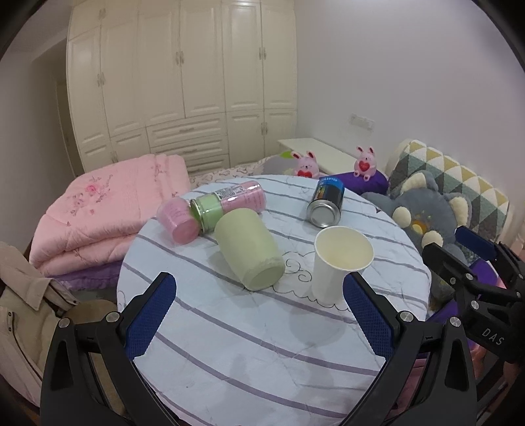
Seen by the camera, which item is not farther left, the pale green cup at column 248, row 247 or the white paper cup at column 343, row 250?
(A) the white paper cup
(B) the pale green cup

(A)

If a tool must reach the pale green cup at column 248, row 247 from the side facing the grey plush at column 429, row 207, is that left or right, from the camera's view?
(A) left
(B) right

(B)

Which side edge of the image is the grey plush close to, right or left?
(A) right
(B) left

(A)

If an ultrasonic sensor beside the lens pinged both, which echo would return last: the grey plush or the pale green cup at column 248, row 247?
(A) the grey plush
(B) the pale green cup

(A)

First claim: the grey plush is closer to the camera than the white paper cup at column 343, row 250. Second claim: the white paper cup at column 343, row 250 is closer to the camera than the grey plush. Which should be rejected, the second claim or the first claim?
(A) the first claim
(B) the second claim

(A)

